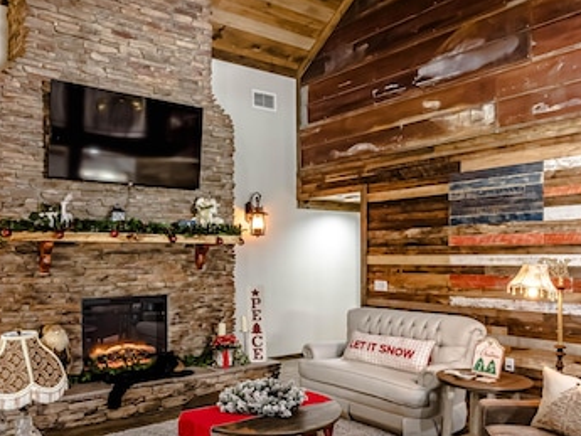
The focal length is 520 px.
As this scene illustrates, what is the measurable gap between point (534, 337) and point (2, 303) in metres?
4.79

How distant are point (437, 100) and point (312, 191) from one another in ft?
6.74

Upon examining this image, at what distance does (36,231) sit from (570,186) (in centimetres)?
459

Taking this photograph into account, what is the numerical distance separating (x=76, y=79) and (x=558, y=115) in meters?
4.35

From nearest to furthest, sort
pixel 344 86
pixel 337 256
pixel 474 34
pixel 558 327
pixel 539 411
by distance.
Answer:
pixel 539 411
pixel 558 327
pixel 474 34
pixel 344 86
pixel 337 256

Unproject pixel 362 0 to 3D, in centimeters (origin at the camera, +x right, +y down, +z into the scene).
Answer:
(80, -252, 651)

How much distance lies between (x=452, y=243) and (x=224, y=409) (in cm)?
320

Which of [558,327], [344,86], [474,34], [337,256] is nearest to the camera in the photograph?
[558,327]

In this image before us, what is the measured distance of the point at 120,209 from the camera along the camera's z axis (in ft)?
17.2

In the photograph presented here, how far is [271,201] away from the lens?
7.11 m

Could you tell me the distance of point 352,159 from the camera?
21.1ft

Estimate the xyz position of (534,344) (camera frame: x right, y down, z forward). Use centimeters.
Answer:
(214, 115, 490)

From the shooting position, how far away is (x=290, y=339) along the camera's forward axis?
287 inches

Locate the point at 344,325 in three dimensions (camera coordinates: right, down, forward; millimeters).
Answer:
(792, 1661, 7988)

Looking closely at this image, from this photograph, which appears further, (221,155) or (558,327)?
(221,155)

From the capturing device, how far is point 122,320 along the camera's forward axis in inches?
206

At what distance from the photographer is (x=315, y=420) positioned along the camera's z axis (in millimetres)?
3203

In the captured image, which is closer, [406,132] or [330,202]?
[406,132]

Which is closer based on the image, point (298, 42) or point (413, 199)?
point (413, 199)

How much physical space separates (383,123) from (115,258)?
3.30 m

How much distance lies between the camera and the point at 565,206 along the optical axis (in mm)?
4770

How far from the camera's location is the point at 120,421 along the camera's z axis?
4.38 metres

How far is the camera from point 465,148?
5.42m
